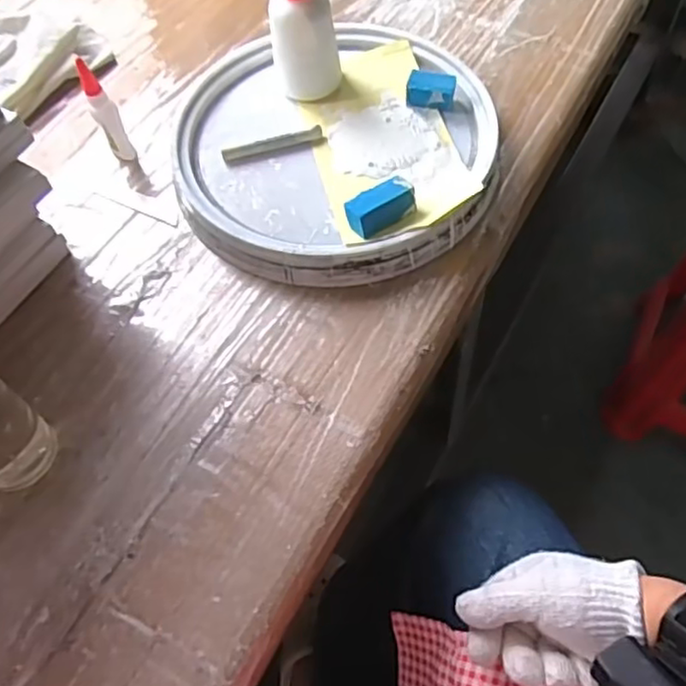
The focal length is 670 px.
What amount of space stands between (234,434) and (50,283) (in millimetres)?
226

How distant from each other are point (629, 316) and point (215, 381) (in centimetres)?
110.2

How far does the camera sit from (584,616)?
1.398ft

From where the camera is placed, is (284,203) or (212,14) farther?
(212,14)

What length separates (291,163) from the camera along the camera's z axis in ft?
2.00

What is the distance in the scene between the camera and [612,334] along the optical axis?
135.5 cm

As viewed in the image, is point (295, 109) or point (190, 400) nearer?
point (190, 400)

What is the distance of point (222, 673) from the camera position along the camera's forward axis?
0.43 meters

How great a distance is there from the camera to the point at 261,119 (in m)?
0.65

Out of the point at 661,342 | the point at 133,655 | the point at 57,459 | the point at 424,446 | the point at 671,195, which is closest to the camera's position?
the point at 133,655

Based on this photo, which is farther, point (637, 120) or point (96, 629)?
point (637, 120)

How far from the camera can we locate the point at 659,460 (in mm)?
1250

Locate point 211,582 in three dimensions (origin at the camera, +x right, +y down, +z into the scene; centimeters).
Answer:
(-8.7, 15.9, 45.4)

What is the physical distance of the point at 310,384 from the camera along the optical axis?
0.52 meters

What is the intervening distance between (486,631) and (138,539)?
0.25 metres

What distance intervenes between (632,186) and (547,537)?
1.27m

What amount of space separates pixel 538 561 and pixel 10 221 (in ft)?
1.56

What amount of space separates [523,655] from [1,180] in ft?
1.58

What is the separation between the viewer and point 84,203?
24.63 inches

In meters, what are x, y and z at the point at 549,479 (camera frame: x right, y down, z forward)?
(0.394, 0.260, 1.274)

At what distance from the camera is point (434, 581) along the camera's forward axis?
544mm

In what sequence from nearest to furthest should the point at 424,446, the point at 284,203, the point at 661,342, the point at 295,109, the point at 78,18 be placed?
the point at 284,203 < the point at 295,109 < the point at 78,18 < the point at 424,446 < the point at 661,342

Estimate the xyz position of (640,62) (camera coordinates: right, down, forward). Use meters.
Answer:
(0.672, -0.633, 1.487)
